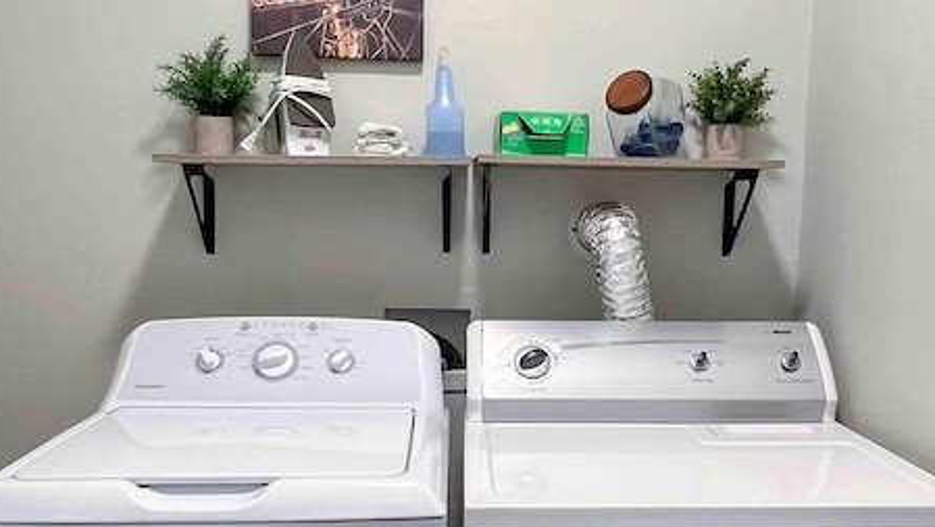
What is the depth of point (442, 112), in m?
1.688
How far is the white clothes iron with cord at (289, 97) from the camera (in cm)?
168.9
